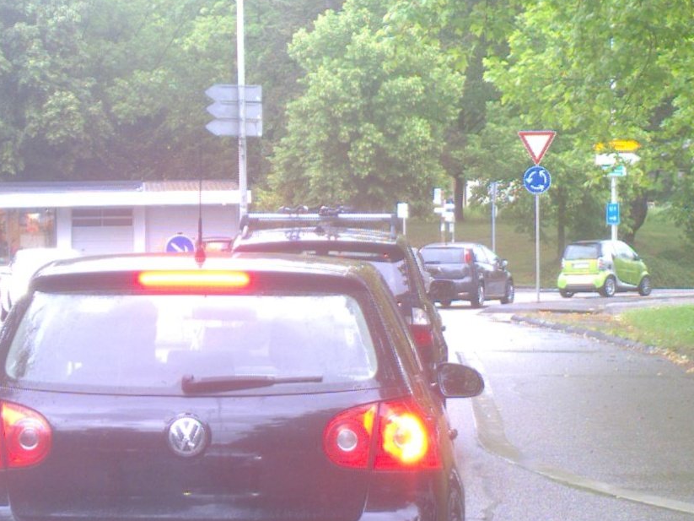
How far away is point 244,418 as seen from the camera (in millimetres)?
8630

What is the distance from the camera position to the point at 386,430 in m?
8.65

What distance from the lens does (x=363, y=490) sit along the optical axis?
8617 millimetres

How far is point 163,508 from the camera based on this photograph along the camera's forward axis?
8595mm

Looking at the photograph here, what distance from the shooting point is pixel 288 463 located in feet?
28.1

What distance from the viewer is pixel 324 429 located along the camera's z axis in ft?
28.1

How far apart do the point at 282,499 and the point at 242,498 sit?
12cm

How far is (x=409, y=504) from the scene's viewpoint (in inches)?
342

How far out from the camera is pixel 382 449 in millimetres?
8575

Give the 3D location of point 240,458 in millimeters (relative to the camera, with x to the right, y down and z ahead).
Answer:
(-314, 581, 8526)

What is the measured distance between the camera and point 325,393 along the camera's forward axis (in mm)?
8615

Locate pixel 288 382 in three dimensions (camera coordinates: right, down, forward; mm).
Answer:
(-175, 363, 8636)

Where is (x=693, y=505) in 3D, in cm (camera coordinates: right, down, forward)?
(205, 143, 1704)
